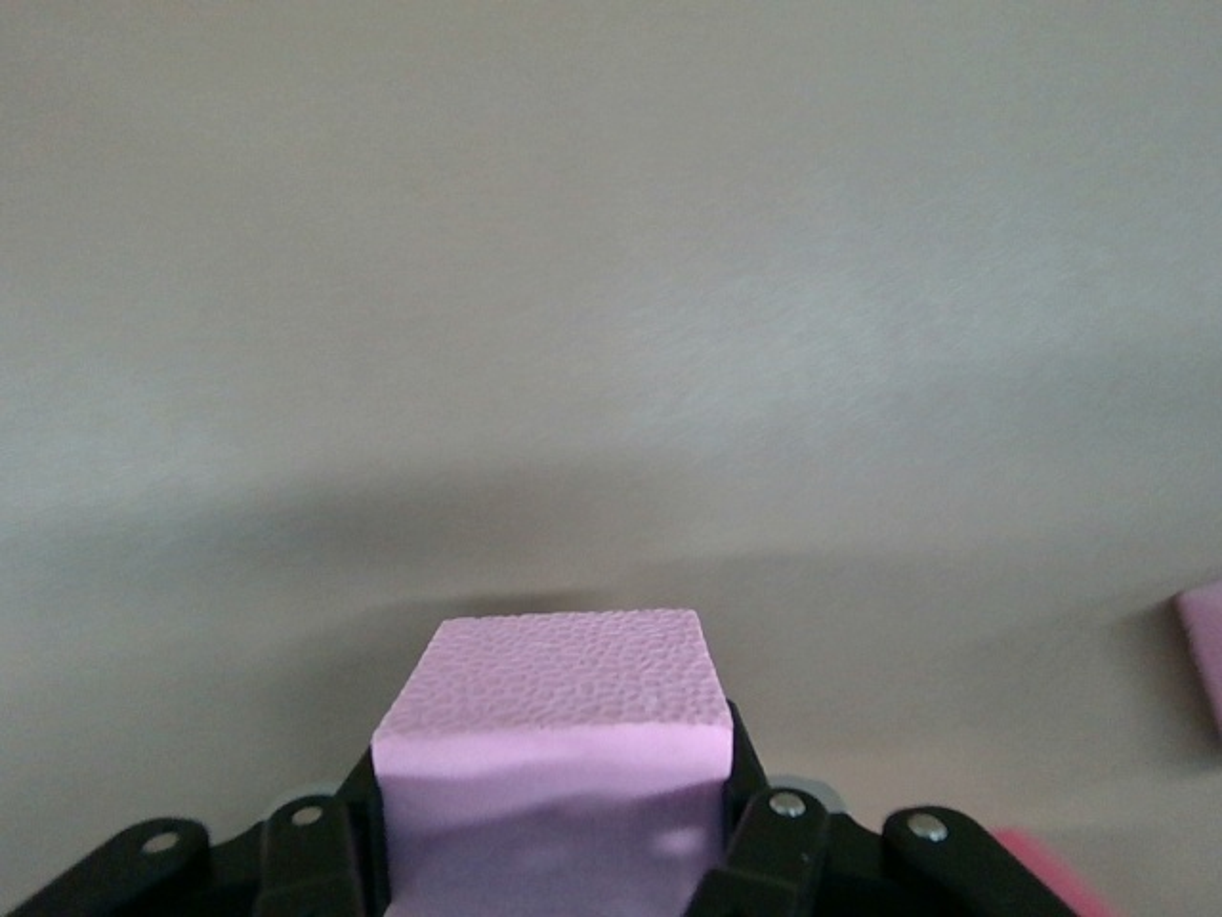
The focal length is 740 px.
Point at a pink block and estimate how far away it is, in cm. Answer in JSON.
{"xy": [554, 749], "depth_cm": 11.7}
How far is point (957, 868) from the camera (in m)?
0.096
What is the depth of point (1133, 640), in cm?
25.4
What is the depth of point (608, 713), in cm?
12.3
